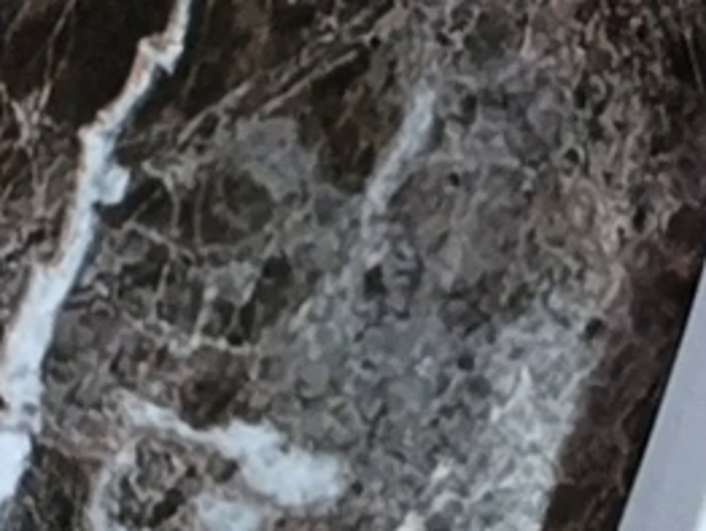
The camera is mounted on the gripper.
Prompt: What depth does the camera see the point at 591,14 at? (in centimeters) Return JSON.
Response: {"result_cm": 11.8}

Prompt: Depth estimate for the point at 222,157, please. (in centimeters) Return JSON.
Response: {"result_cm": 11.0}

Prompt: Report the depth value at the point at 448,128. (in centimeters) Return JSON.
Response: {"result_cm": 11.4}

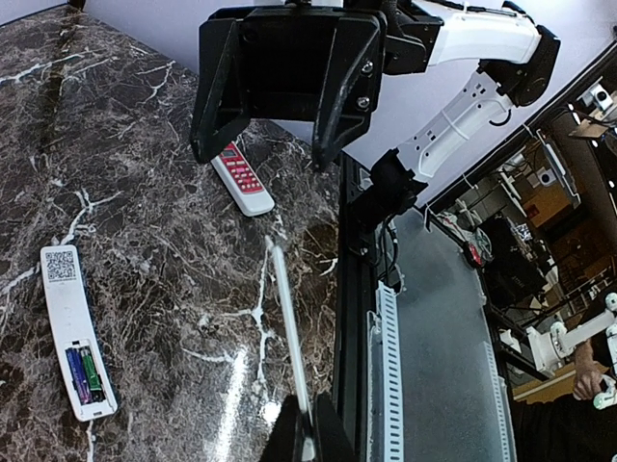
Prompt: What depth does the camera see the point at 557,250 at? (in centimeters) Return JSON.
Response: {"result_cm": 343.3}

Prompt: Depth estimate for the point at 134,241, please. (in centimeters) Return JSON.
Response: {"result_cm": 31.5}

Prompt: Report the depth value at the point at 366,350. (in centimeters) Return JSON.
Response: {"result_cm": 42.5}

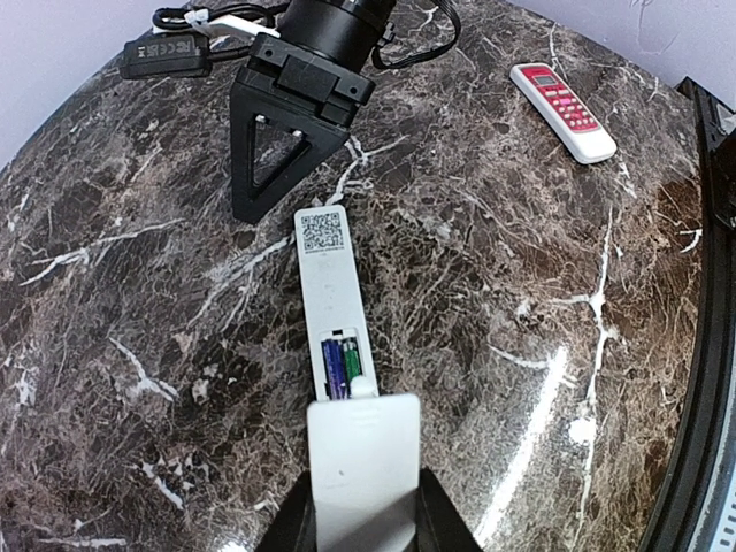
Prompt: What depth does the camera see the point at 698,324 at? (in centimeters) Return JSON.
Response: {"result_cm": 25.7}

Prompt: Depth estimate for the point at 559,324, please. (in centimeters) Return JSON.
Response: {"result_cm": 25.7}

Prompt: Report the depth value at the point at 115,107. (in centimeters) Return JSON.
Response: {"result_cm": 34.2}

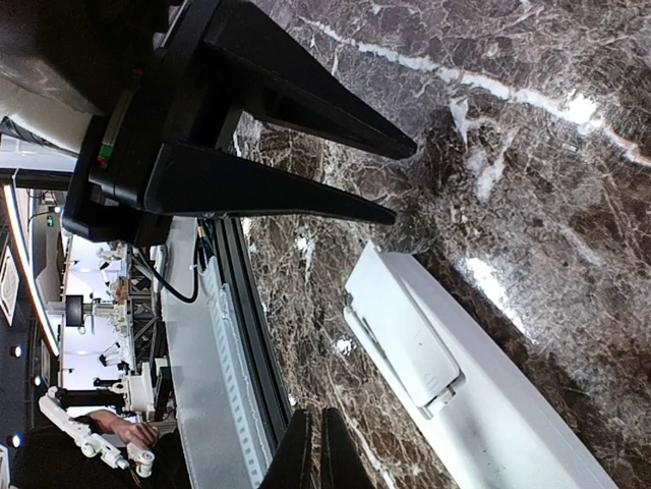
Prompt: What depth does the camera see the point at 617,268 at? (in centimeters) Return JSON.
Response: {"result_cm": 7.2}

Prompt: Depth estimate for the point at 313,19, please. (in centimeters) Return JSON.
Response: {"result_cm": 22.6}

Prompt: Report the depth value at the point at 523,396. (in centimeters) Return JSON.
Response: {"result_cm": 8.2}

